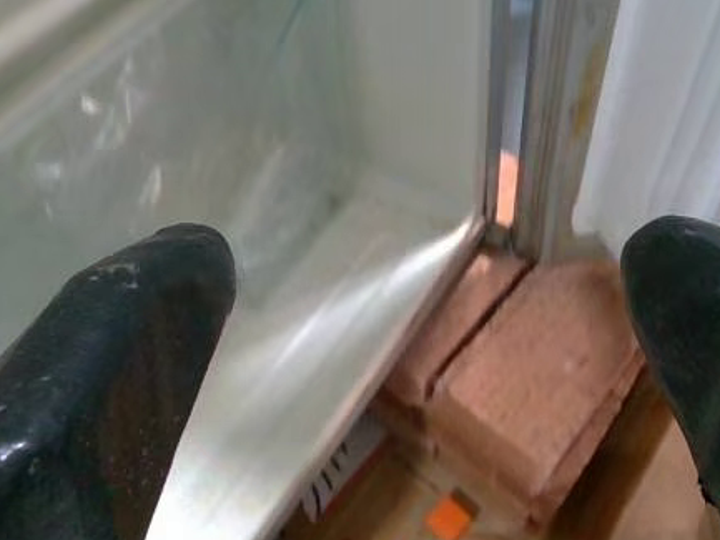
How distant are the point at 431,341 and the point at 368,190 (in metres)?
0.12

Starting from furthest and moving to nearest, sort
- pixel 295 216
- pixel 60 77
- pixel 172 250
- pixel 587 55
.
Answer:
pixel 295 216 > pixel 587 55 > pixel 60 77 > pixel 172 250

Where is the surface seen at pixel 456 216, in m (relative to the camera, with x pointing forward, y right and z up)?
(0.456, 0.065, 0.036)

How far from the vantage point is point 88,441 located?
6.3 centimetres

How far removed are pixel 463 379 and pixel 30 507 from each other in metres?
0.42

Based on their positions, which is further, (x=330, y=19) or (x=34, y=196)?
(x=330, y=19)

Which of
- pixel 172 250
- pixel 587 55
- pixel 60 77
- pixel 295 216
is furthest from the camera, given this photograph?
pixel 295 216

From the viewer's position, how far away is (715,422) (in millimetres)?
79

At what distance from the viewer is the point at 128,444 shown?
7.1 centimetres

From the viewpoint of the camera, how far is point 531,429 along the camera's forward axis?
44.7 centimetres

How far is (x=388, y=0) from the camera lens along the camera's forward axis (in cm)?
35.1

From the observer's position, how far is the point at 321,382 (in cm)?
40.7

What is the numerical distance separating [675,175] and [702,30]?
0.07 meters

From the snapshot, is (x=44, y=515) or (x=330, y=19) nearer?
(x=44, y=515)

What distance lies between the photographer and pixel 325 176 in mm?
454

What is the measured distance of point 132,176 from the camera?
31.2 centimetres

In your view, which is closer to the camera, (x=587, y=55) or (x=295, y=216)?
(x=587, y=55)

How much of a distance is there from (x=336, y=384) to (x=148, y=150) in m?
0.17

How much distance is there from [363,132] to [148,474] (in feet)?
1.27

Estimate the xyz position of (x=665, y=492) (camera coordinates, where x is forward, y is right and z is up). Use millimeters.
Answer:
(519, 233, -169)

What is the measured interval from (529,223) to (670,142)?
0.16 metres

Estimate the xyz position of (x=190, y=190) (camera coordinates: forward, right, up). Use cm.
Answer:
(35.1, -8.7, 4.1)

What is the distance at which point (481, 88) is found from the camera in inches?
14.64
